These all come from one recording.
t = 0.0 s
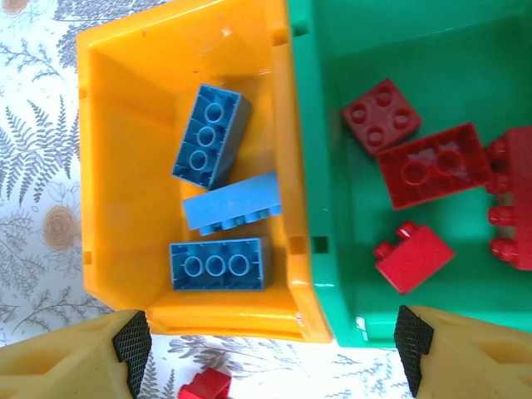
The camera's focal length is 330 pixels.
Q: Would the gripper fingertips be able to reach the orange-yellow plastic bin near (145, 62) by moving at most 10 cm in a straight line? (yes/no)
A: No
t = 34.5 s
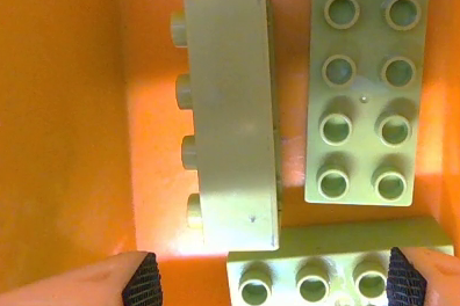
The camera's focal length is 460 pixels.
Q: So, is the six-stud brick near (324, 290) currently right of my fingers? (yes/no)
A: Yes
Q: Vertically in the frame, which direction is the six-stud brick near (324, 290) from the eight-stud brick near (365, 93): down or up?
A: Down
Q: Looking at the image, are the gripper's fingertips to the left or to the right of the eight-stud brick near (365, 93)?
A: Left
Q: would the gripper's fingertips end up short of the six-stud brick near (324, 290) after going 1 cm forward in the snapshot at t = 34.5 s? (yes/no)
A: Yes
